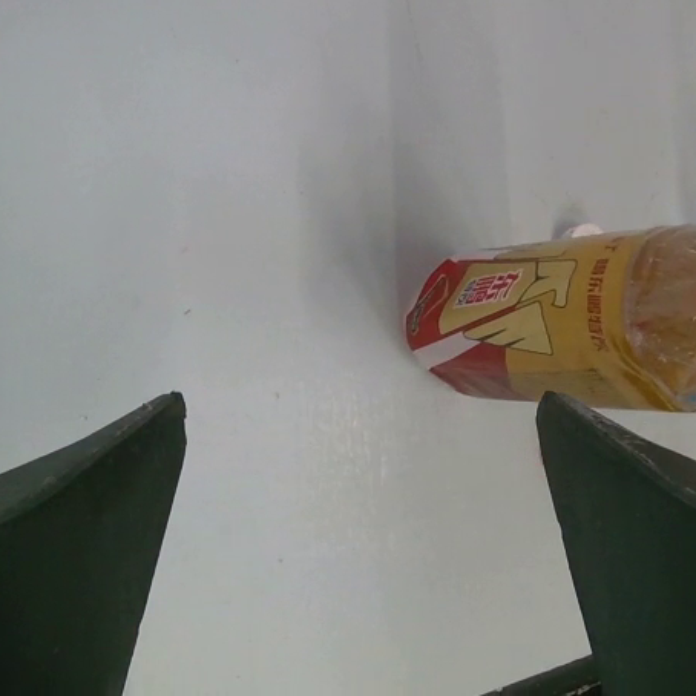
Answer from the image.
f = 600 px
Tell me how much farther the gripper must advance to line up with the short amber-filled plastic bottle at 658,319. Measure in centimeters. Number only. 4.1
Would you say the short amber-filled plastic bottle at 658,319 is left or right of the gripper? right
